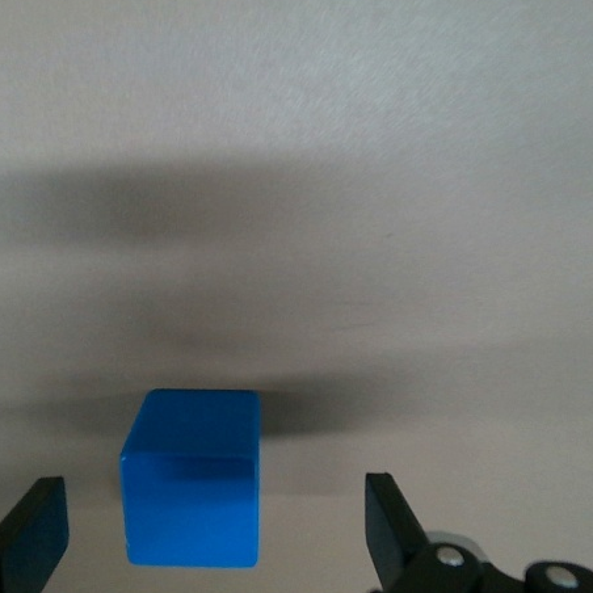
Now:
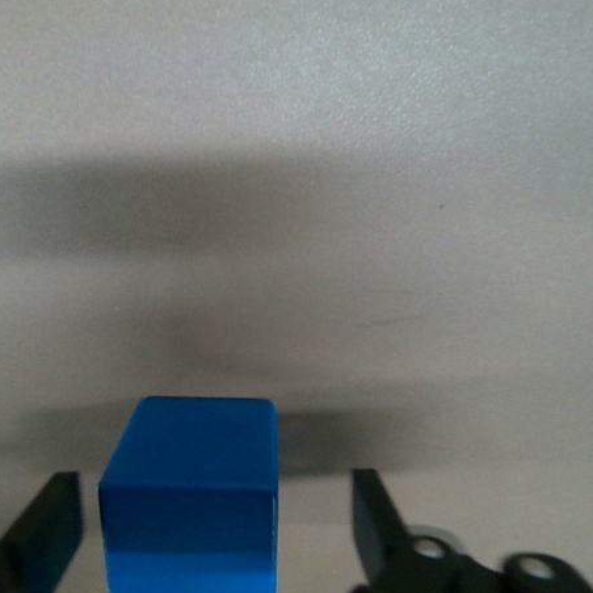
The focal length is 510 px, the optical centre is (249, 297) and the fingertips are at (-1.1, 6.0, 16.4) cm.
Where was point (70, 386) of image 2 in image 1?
[84, 359]
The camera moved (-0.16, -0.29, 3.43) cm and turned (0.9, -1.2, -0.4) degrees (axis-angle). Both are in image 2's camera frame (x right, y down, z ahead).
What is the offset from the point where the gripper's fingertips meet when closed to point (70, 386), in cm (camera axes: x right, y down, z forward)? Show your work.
In image 1: (84, 359)
Lens distortion: small
Without the rotation = (84, 359) rotated by (-0.9, 1.2, 0.4) degrees = (95, 366)
Disparity in x = 95 - 70 = 25 px
Pixels from centre = 95 - 249 = -154 px
Depth = (focal length × move right - pixels from centre × move ahead) / disparity = (510 × (-0.16) - (-154) × 3.43) / 25 = (-81.6 - (-528.22)) / 25 = 446.62 / 25 = 17.9 cm
Right of the camera = (x - centre x) × depth / focal length = (70 - 249) × 17.9 / 510 = -6.3 cm
Down from the camera = (y - centre y) × depth / focal length = (386 - 297) × 17.9 / 510 = 3.1 cm
Offset = (right, down, depth) - fingertips = (-6.3, 3.1, 17.9) - (-1.1, 6.0, 16.4) = (-5.2, -2.9, 1.5) cm
Between the fingers? no
